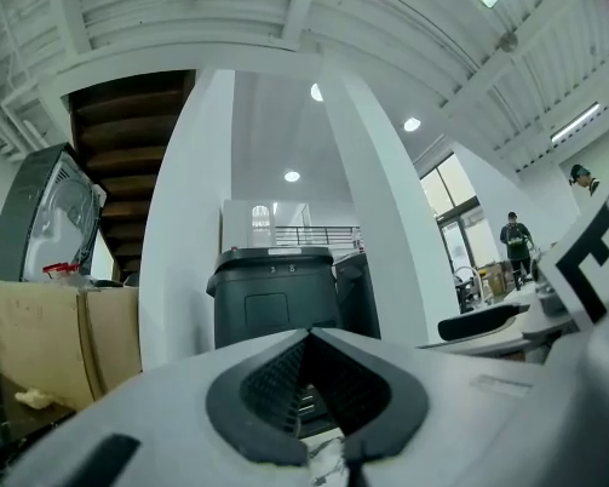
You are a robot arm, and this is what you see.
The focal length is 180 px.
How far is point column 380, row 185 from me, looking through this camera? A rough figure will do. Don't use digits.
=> Sixty-five centimetres
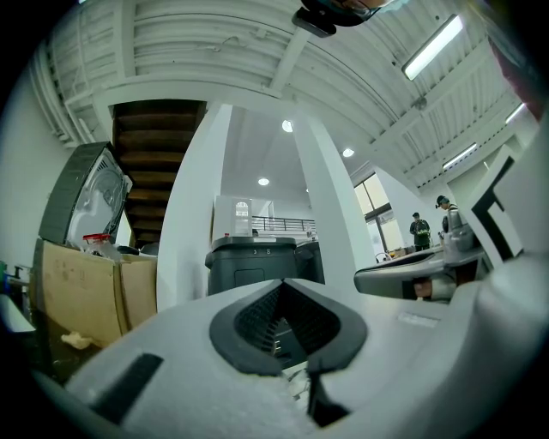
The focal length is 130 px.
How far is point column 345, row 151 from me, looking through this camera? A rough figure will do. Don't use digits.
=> Four hundred ten centimetres
